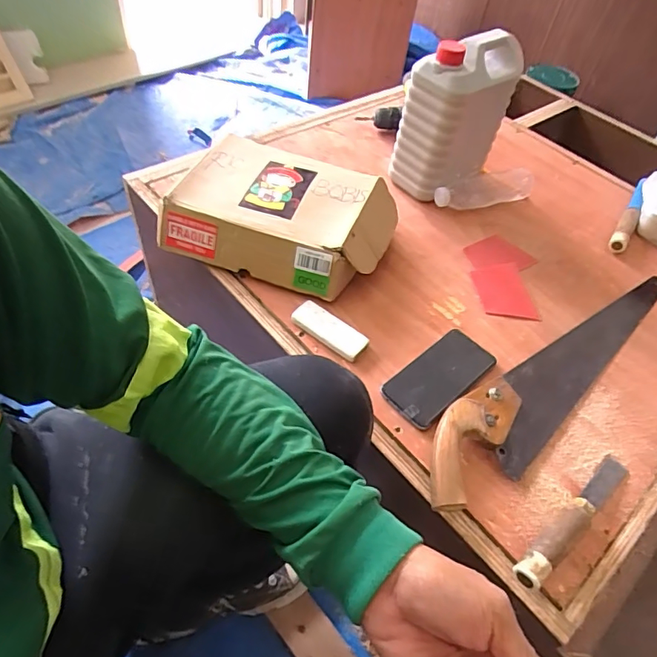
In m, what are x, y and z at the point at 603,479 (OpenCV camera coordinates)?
(0.312, 0.171, 0.545)

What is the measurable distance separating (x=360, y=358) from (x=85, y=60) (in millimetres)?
1565

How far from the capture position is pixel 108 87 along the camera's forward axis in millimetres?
1630

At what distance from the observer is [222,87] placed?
1.70 metres

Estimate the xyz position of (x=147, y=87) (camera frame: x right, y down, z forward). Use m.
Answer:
(-0.617, -0.822, 1.642)

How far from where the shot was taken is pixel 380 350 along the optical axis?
0.63m

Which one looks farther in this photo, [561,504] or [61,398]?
[561,504]

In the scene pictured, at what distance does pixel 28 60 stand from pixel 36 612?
5.690ft

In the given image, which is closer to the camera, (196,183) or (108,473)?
(108,473)

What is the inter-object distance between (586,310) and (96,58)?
1.74 metres

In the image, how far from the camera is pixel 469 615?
0.30m

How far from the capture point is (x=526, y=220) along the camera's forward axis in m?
0.83

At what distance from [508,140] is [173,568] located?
98.2cm

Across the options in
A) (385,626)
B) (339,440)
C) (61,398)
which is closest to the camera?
(385,626)

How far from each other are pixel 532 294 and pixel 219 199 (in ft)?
1.57

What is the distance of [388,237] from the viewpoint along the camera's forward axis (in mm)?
724

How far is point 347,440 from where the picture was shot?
44.1cm

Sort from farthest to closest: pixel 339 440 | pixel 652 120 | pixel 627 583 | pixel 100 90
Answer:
pixel 100 90 → pixel 652 120 → pixel 627 583 → pixel 339 440

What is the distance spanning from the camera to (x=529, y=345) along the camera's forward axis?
654 mm

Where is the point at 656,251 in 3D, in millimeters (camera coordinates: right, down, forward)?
(551, -129, 807)

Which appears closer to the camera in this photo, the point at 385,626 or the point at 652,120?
the point at 385,626

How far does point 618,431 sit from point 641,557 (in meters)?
0.14

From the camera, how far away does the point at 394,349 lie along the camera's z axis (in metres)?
0.63
